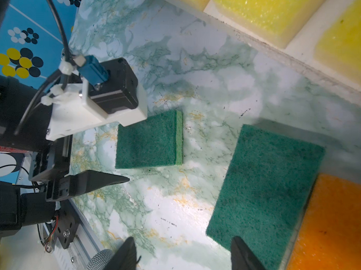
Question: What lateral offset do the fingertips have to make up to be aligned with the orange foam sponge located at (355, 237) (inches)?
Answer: Measured left/right from the fingertips, the orange foam sponge located at (355, 237) sits 4.8 inches right.

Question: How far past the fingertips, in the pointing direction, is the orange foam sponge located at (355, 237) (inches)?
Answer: Along the tool axis, the orange foam sponge located at (355, 237) sits beyond the tool tip by 0.7 inches.

